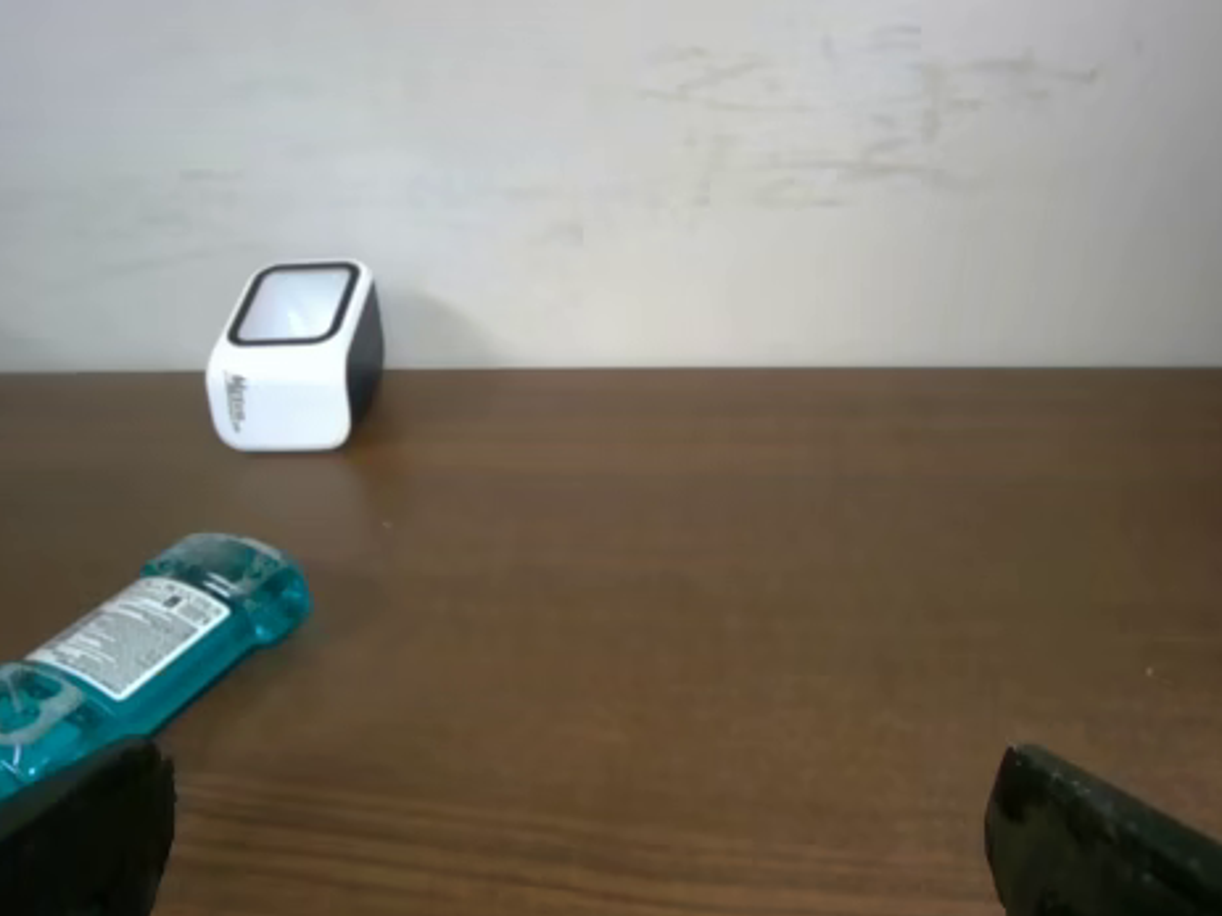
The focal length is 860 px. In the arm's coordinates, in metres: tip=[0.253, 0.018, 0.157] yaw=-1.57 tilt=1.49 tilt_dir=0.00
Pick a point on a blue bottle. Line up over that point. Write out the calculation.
Blue bottle: pixel (217, 603)
Where the gripper would land: below the image
Offset right in the image ≈ -0.159 m
Offset up in the image ≈ 0.216 m
Image right, in the arm's axes = (cos(yaw), sin(yaw)) = (cos(-1.57), sin(-1.57)) = (0.001, -1.000)
Image up, in the arm's axes = (-sin(yaw), cos(yaw)) = (1.000, 0.001)
Move = offset right × image right + offset up × image up = -0.159 × (0.001, -1.000) + 0.216 × (1.000, 0.001) = (0.216, 0.159) m
New position = tip + move = (0.253, 0.018) + (0.216, 0.159) = (0.469, 0.177) m
Length of the move = √(0.216² + 0.159²) = 0.268 m
Lined up to begin with (within 0.02 m)? 0.268 ≥ 0.02, so no
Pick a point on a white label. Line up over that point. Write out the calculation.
White label: pixel (135, 634)
Where the gripper would land: below the image
Offset right in the image ≈ -0.183 m
Offset up in the image ≈ 0.194 m
Image right, in the arm's axes = (cos(yaw), sin(yaw)) = (cos(-1.57), sin(-1.57)) = (0.001, -1.000)
Image up, in the arm's axes = (-sin(yaw), cos(yaw)) = (1.000, 0.001)
Move = offset right × image right + offset up × image up = -0.183 × (0.001, -1.000) + 0.194 × (1.000, 0.001) = (0.194, 0.183) m
New position = tip + move = (0.253, 0.018) + (0.194, 0.183) = (0.447, 0.201) m
Length of the move = √(0.194² + 0.183²) = 0.267 m
Lined up to begin with (within 0.02 m)? 0.267 ≥ 0.02, so no
